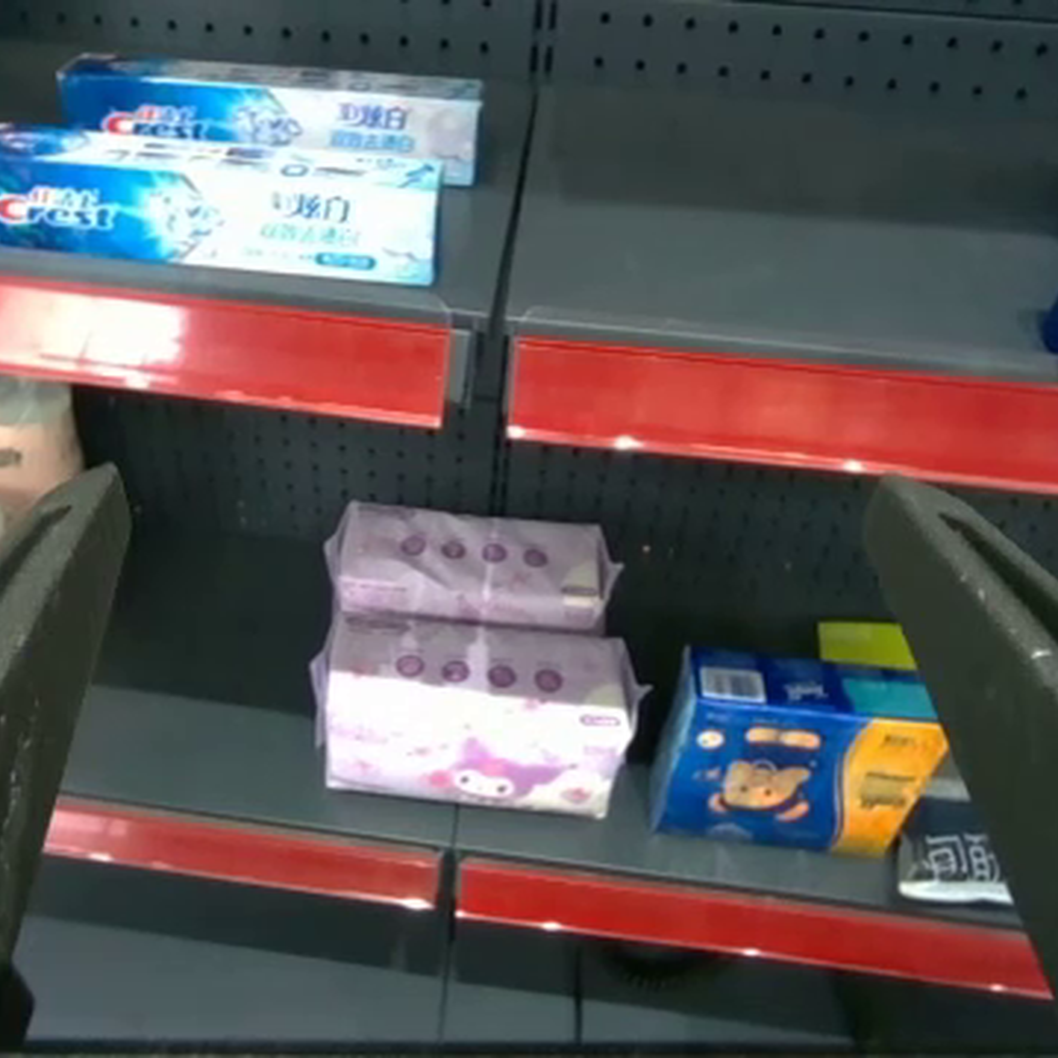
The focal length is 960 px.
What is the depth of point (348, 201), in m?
0.371
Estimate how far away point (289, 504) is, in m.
0.836
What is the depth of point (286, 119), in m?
0.449
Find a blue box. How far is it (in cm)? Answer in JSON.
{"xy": [806, 745], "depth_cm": 58.6}
